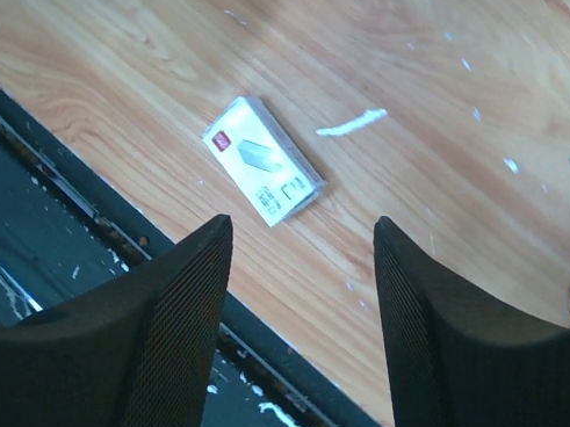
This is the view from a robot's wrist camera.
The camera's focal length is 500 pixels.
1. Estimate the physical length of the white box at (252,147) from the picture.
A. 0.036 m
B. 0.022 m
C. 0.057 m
C
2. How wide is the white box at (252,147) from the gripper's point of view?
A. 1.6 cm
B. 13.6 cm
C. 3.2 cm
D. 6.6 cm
C
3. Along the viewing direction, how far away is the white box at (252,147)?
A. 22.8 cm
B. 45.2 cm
A
